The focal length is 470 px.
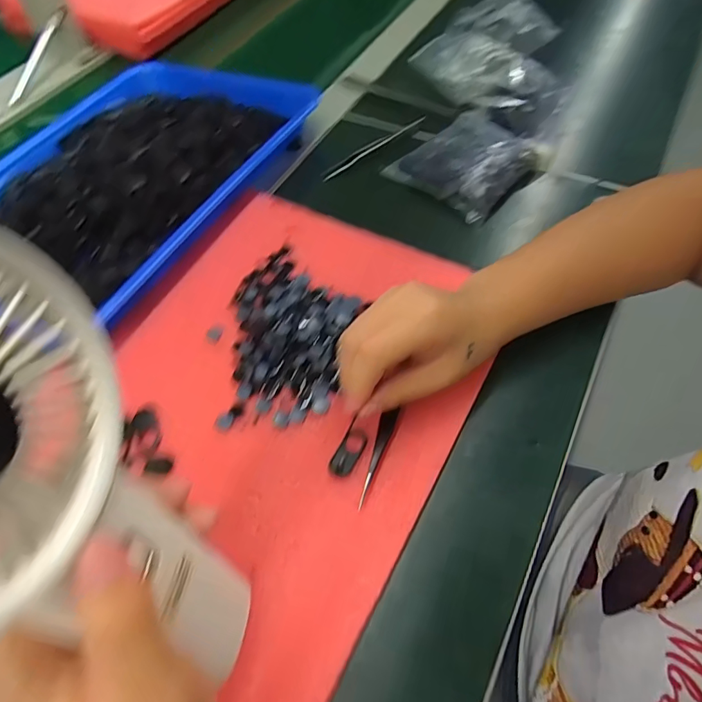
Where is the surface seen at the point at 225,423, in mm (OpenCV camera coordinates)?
(-79, 46, 295)

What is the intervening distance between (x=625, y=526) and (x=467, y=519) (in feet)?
0.379

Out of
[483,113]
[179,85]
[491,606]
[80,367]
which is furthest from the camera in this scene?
[179,85]

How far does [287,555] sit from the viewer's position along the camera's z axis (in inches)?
9.83

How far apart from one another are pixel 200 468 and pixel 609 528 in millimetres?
274

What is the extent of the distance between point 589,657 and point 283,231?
13.99 inches

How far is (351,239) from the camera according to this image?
0.373 meters

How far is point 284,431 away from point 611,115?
0.985 meters

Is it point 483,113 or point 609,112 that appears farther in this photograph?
point 609,112

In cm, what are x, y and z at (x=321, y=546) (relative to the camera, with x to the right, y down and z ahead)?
(-1.6, 10.6, 25.2)

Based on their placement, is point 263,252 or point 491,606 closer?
point 491,606

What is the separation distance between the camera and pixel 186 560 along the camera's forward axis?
16.8cm

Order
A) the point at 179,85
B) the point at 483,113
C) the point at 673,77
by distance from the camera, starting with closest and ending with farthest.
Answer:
the point at 483,113 → the point at 179,85 → the point at 673,77

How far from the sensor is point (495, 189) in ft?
1.254

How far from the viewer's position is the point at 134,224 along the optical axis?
0.384 meters

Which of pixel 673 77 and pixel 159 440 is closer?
pixel 159 440

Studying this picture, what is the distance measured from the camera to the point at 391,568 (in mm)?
248

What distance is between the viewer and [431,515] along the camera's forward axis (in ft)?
0.882

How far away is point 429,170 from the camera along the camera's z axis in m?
0.395

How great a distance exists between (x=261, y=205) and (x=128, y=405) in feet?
0.667

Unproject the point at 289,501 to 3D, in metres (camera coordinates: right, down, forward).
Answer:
(-0.035, 0.085, 0.266)

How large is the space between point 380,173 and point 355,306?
0.493 feet

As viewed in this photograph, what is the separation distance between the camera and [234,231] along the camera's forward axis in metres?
0.393
